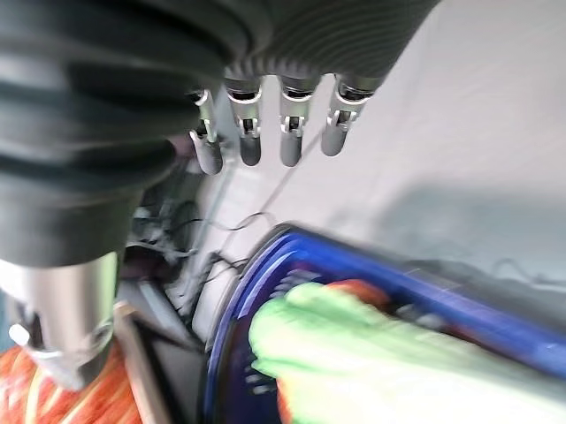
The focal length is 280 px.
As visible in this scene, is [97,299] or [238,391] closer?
[97,299]

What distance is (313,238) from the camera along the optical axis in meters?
0.40

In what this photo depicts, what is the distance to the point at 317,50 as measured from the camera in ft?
0.25

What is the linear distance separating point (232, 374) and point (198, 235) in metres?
0.92

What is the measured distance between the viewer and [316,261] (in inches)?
15.95

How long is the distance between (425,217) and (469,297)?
0.39 meters

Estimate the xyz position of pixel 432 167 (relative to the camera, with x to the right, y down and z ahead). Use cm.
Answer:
(36.5, -13.0, 63.3)

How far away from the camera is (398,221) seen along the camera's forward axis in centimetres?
67.1

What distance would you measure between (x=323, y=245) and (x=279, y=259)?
7.5cm

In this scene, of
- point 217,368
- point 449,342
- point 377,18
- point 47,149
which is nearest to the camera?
point 47,149

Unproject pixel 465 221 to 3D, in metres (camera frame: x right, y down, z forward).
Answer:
(0.394, -0.007, 0.565)

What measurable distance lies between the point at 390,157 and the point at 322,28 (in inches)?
28.18

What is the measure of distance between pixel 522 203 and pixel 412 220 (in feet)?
0.63

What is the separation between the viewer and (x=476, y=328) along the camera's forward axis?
0.875 ft

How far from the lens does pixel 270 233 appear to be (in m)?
0.45

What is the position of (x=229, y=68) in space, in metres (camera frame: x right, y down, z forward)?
(-0.011, -0.042, 0.075)

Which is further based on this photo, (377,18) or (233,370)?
(233,370)

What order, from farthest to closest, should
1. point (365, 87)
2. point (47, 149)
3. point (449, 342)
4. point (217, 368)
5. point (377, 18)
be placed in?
point (217, 368)
point (449, 342)
point (365, 87)
point (377, 18)
point (47, 149)

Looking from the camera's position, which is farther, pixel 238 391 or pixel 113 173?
pixel 238 391

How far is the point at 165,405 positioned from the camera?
36.6 centimetres

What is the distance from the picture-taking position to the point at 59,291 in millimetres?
50

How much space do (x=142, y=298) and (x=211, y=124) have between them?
3.603 ft

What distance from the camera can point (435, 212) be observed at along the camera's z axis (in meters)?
0.61
